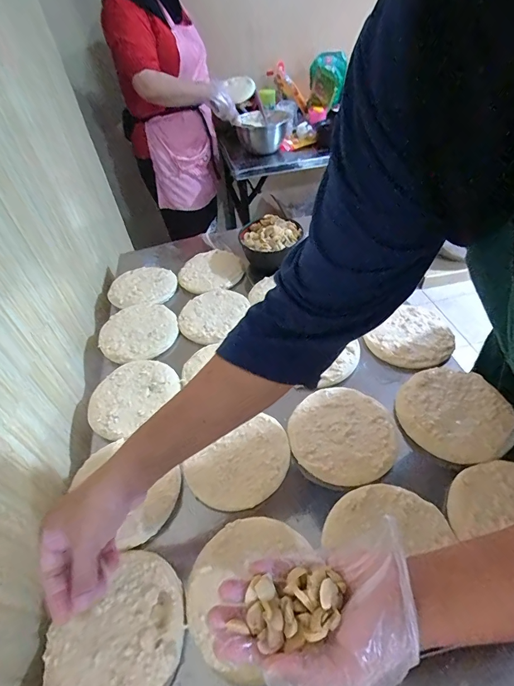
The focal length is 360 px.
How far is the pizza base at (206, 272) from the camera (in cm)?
82.6
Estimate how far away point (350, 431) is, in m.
0.50
